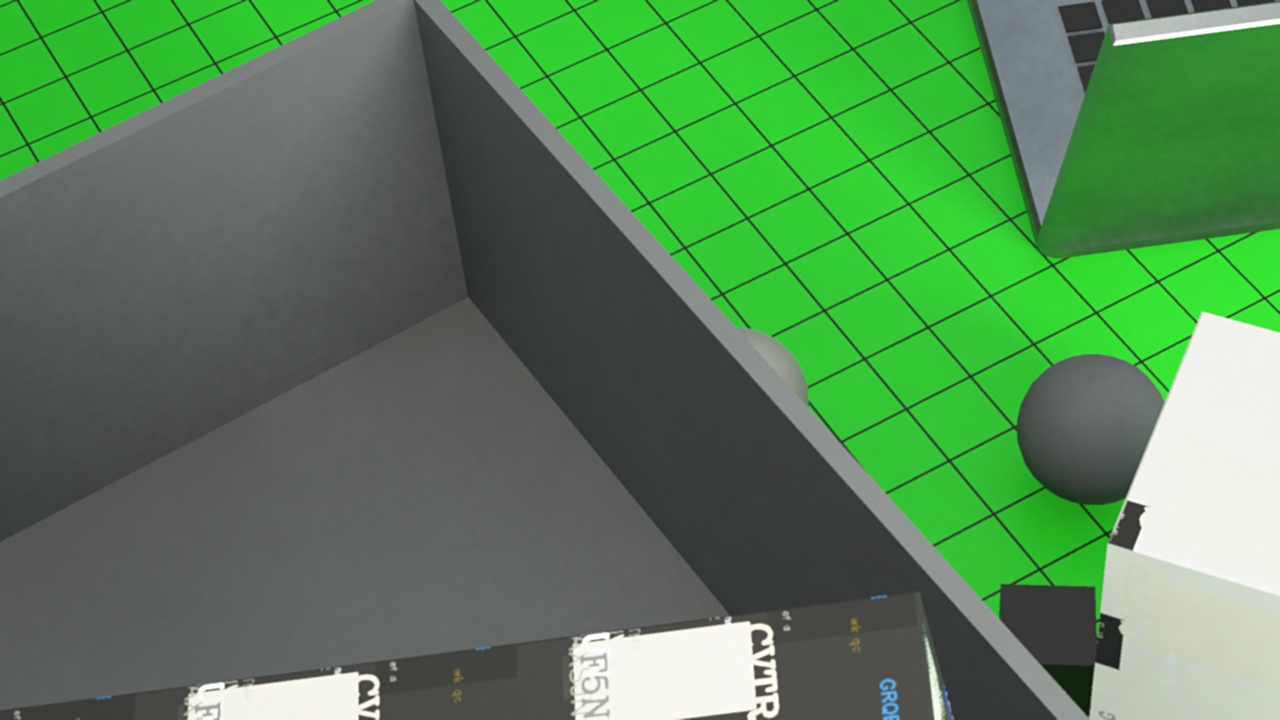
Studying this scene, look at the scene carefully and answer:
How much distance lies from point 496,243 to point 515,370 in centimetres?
6.7

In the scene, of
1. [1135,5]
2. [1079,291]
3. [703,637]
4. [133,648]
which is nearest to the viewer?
[703,637]

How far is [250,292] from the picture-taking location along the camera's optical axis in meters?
1.046

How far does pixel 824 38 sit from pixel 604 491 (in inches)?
10.40

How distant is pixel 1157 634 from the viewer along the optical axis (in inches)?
33.20

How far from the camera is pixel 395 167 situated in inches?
41.19

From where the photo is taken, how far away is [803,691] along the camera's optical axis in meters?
0.634

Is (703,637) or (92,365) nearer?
(703,637)

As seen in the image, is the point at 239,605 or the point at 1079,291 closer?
the point at 239,605

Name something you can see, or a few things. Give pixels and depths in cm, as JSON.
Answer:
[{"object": "ball", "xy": [1088, 427], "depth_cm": 99.6}]

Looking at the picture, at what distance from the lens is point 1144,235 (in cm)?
110.4

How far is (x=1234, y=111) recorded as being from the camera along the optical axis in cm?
98.6

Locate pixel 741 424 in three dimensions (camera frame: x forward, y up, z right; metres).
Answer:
(0.900, -0.021, 0.033)

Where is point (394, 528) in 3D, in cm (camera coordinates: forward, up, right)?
(104.9, -6.5, -9.4)

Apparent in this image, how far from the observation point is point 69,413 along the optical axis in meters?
1.034

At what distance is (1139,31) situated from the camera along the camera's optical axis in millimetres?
913

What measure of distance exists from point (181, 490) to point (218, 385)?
4.3 centimetres

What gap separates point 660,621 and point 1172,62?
0.276 m
